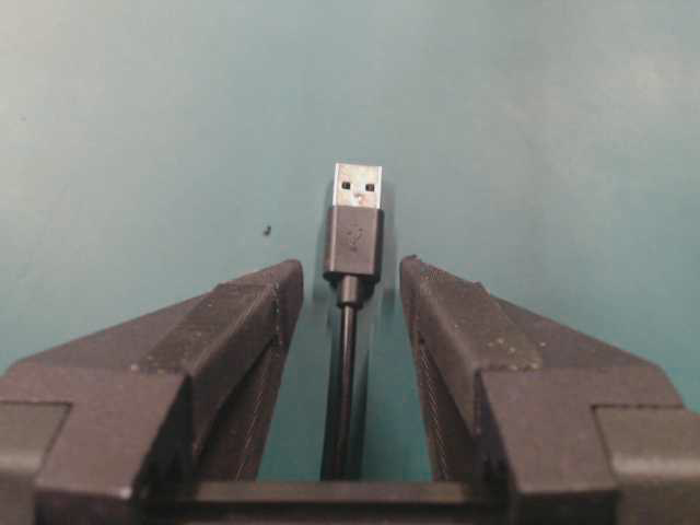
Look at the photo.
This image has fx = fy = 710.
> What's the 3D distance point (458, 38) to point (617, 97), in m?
~0.045 meters
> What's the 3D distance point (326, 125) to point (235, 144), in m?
~0.024 meters
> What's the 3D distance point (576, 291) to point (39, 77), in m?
~0.148 meters
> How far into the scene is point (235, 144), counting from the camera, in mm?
Point (235, 144) sits about 179 millimeters away.
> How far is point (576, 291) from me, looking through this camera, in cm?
It's roughly 16.1 centimeters from the lens.
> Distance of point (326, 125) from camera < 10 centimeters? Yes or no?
No.
